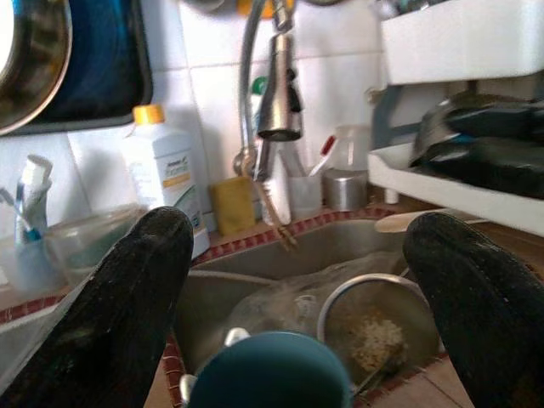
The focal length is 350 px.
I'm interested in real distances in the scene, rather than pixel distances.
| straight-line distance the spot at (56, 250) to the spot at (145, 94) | 9.2 inches |
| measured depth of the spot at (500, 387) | 2.5 inches |
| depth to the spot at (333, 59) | 24.8 inches |
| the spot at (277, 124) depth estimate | 14.0 inches |
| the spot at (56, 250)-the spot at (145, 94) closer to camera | The spot at (56, 250) |
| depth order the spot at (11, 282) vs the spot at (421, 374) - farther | The spot at (11, 282) |
